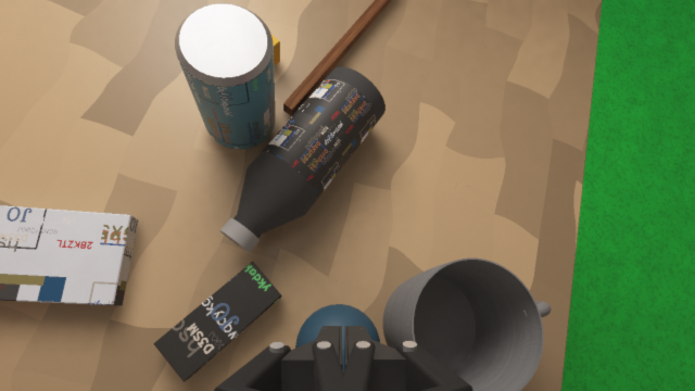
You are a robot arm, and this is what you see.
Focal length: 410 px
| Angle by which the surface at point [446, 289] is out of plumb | 89 deg |
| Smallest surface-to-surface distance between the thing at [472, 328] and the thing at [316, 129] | 10.1 cm |
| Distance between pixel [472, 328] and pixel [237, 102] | 27.9 cm |
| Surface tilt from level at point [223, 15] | 0 deg |
